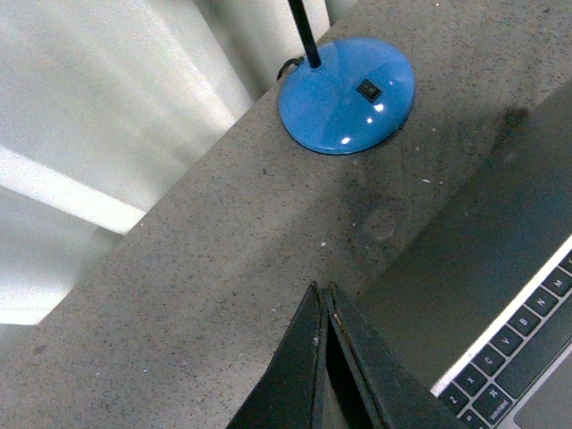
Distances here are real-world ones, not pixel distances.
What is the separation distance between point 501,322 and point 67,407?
1.276 feet

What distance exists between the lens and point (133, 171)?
0.367m

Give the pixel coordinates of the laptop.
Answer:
(500, 269)

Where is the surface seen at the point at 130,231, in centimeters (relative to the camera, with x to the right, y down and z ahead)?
(-17.5, 1.3, 40.0)

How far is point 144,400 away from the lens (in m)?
0.324

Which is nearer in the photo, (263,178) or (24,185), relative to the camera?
(24,185)

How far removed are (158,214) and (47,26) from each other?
19.7 cm

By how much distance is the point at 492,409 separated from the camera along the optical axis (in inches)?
9.45

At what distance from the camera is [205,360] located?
320mm

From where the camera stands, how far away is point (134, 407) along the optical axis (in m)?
0.324

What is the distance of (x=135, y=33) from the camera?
0.909 feet

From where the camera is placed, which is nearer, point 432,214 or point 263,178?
point 432,214

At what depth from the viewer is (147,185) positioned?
15.30 inches

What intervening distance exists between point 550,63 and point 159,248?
0.416 meters

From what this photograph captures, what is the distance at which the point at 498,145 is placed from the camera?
30.8 cm

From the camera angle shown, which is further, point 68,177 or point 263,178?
point 263,178

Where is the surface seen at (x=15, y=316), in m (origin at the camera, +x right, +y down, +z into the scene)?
(-0.286, 0.103, 0.375)

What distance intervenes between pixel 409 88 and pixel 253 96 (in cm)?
17.8
